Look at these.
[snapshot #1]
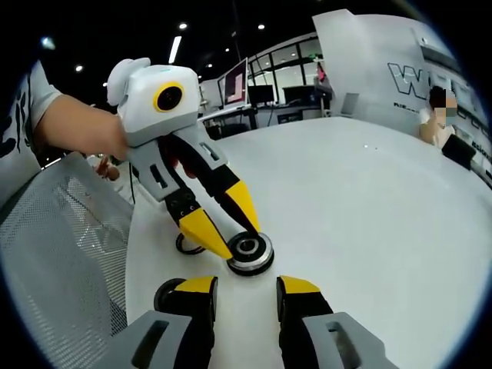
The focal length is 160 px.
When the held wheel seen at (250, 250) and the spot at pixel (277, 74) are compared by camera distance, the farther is the spot at pixel (277, 74).
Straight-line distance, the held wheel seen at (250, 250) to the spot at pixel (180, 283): 2.7 inches.
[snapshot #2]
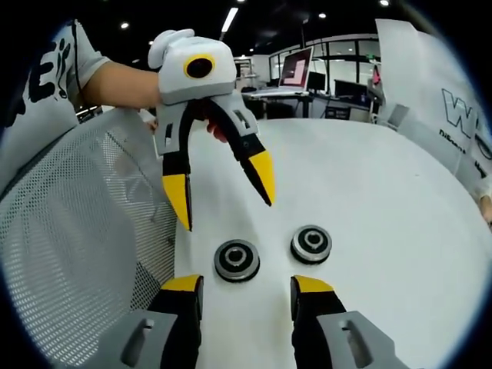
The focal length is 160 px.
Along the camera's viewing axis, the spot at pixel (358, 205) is 7.7 inches out.
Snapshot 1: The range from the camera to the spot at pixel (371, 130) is 18.3 inches.
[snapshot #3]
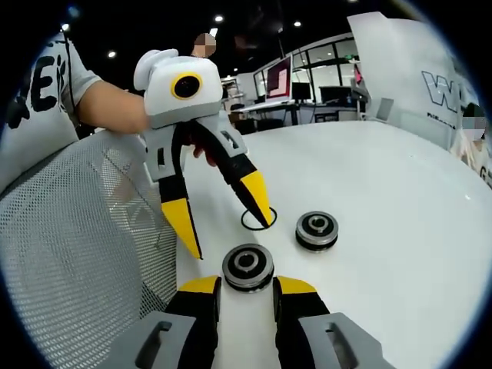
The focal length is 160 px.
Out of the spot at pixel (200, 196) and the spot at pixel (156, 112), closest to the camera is the spot at pixel (156, 112).
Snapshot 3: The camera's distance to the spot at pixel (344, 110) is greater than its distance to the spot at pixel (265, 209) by 55.4 inches.
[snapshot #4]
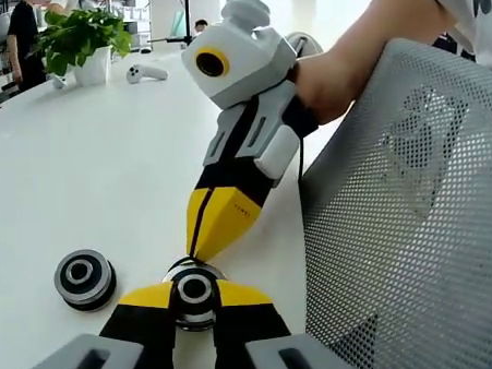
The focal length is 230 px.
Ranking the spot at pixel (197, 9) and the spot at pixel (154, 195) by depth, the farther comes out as the spot at pixel (197, 9).
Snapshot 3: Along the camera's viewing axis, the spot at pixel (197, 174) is 13.7 inches out.
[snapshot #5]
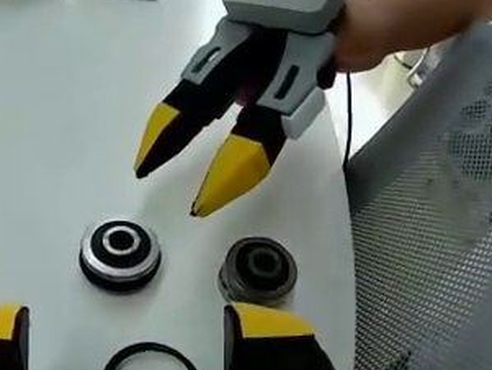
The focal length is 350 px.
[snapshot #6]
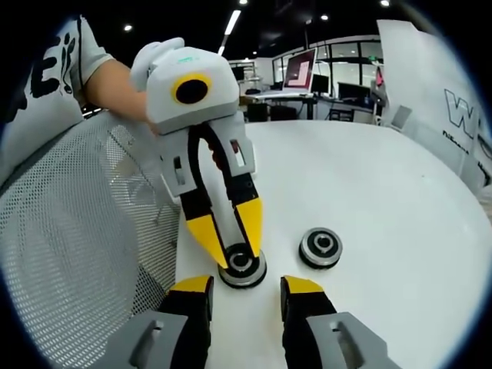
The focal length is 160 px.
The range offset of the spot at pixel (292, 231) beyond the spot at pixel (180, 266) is 1.0 inches.
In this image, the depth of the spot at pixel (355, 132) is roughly 17.4 inches.
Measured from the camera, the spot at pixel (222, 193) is 9.3 inches away.
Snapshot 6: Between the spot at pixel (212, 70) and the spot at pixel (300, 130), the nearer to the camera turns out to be the spot at pixel (212, 70).
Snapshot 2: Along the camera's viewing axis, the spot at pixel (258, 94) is 21.2 inches out.
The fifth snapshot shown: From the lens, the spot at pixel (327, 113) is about 15.5 inches away.
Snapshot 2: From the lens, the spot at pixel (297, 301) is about 2.9 inches away.
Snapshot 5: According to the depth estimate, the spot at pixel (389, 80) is 117.0 inches from the camera.
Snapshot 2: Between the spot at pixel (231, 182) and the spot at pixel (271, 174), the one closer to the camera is the spot at pixel (271, 174).
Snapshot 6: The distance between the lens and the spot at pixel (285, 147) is 13.6 inches.
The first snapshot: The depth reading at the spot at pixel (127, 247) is 7.1 inches.
